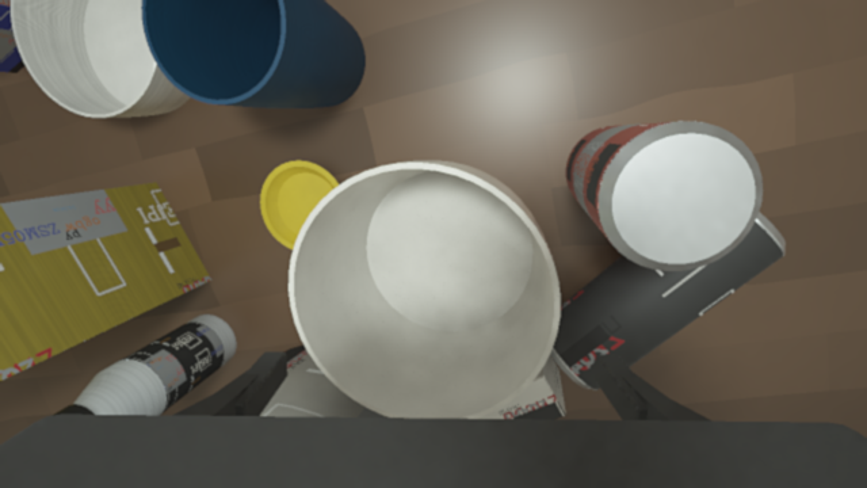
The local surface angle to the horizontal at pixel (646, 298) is 20°.
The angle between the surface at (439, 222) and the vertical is 90°.
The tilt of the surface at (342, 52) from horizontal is 87°.
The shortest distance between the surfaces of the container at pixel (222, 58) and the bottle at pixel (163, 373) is 18.6 centimeters.
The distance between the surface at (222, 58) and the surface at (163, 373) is 20.6 centimeters.
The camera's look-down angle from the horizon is 72°.
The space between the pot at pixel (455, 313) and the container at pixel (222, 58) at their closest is 5.1 centimeters.
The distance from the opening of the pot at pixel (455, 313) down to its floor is 9.3 centimeters.
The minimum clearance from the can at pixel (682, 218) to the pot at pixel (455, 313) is 2.3 centimeters.
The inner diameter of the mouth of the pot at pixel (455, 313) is 13.2 centimeters.
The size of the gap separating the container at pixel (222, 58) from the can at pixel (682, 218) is 13.9 centimeters.
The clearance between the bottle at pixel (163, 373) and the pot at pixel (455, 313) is 12.6 centimeters.
